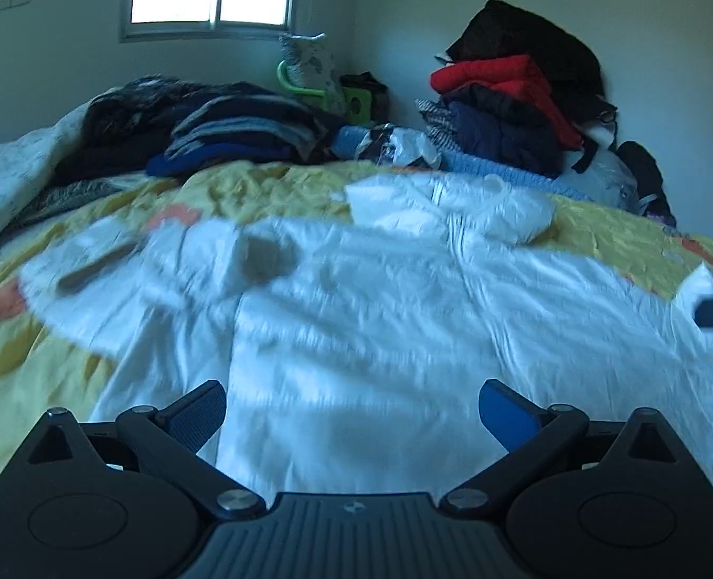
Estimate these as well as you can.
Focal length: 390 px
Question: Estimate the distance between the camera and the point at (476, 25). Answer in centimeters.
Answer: 152 cm

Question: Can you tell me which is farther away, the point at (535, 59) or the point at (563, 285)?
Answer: the point at (535, 59)

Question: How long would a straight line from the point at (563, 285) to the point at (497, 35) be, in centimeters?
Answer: 157 cm

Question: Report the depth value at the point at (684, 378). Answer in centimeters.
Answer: 25 cm

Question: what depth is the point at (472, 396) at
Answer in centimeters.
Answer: 24 cm

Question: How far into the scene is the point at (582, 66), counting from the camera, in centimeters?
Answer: 138 cm

